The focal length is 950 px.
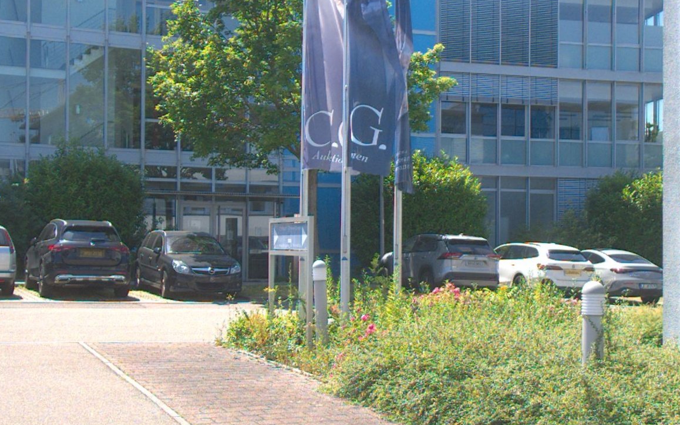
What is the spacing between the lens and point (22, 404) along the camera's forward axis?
26.7 feet

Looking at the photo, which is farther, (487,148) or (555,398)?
(487,148)

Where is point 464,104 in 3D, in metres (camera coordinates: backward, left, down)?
(-35.32, -4.65, -3.84)

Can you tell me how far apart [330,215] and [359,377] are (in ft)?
81.7

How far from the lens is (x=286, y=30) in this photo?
72.2ft

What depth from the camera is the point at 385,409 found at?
8.09 meters

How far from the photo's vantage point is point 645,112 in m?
42.2

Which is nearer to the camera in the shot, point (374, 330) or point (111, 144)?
point (374, 330)

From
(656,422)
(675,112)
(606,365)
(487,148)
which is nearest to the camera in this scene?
(656,422)

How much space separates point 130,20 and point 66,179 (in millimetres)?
11223

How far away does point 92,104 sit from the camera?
105 ft

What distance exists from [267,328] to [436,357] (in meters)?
4.55

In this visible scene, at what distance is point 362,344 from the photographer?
968 centimetres

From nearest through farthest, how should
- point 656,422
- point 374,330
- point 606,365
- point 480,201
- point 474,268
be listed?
point 656,422
point 606,365
point 374,330
point 474,268
point 480,201

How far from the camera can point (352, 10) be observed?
38.5 ft

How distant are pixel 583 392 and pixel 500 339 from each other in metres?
2.94

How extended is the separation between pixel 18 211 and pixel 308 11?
14.8m

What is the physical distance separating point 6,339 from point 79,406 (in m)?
5.85

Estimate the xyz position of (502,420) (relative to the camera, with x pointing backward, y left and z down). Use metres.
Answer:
(-6.71, -1.15, 1.41)

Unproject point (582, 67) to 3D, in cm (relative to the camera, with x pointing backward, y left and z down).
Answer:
(-3665, -938, -534)

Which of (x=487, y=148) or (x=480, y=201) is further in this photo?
(x=487, y=148)

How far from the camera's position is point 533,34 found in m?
36.0

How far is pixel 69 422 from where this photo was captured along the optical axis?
7.40 metres
